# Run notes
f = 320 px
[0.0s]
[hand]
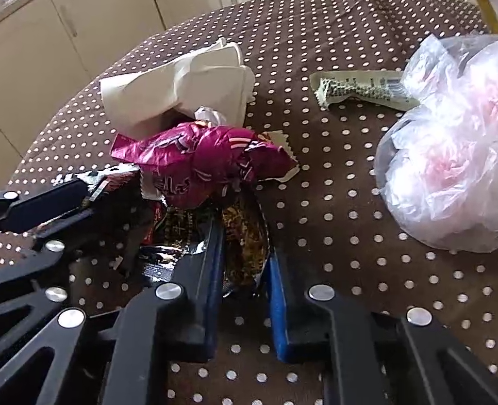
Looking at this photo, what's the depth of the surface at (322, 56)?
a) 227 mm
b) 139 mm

a) 227 mm

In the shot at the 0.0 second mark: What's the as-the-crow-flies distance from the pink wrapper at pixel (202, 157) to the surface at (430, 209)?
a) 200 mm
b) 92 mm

b) 92 mm

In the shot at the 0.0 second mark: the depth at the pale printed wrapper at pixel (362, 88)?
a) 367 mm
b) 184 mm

b) 184 mm

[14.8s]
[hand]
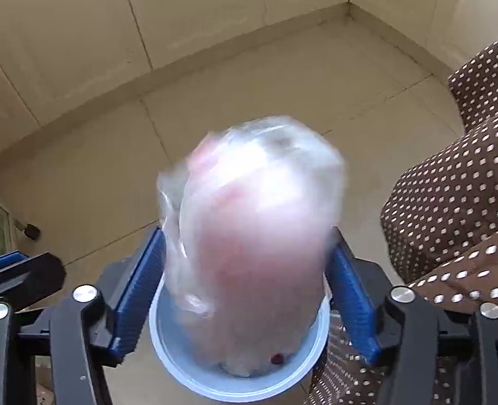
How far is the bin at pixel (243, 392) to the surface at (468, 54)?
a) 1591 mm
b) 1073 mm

b) 1073 mm

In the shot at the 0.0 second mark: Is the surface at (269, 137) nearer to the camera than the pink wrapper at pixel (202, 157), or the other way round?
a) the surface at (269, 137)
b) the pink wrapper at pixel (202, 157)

b) the pink wrapper at pixel (202, 157)

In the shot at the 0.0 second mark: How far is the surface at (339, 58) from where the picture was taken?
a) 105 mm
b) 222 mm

b) 222 mm

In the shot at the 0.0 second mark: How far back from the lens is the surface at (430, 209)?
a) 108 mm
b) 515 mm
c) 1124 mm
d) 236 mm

a) 108 mm

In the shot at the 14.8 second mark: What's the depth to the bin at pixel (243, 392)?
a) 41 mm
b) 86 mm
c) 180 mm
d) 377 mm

d) 377 mm

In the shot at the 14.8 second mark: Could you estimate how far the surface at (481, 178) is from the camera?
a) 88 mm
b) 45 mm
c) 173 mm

c) 173 mm

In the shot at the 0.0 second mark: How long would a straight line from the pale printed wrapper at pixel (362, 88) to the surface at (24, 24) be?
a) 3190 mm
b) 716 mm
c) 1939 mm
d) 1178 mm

d) 1178 mm

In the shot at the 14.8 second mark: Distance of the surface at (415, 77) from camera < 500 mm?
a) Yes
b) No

b) No

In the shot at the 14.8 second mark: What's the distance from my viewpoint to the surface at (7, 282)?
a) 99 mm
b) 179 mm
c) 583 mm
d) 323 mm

a) 99 mm

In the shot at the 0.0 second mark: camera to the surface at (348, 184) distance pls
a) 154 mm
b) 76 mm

a) 154 mm

